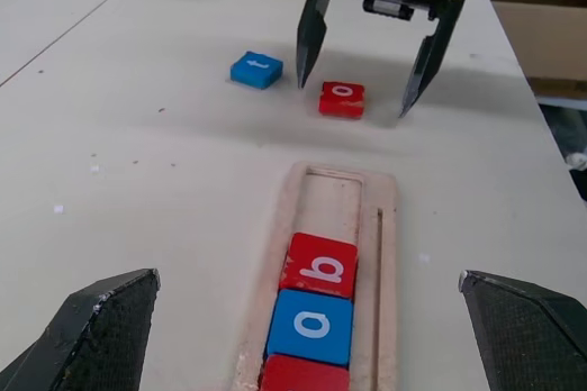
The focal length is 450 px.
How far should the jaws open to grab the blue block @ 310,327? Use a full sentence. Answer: The blue block @ 310,327 has a width of 31 mm.
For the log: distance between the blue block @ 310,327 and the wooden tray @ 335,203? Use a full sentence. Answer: Measured in 3D, the distance from the blue block @ 310,327 to the wooden tray @ 335,203 is 83 mm.
